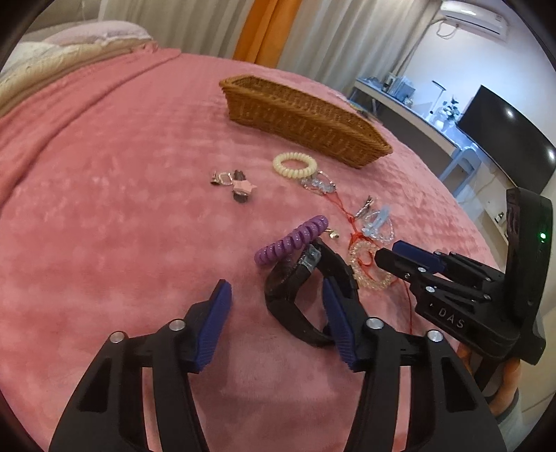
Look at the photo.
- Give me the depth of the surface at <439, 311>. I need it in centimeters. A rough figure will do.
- 10 centimeters
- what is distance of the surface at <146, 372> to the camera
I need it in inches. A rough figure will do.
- 3 inches
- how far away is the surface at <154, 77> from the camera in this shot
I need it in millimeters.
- 395 millimeters
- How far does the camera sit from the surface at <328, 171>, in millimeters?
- 281 millimeters
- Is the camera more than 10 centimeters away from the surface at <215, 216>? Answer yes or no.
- Yes
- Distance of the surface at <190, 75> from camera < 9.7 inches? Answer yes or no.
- No
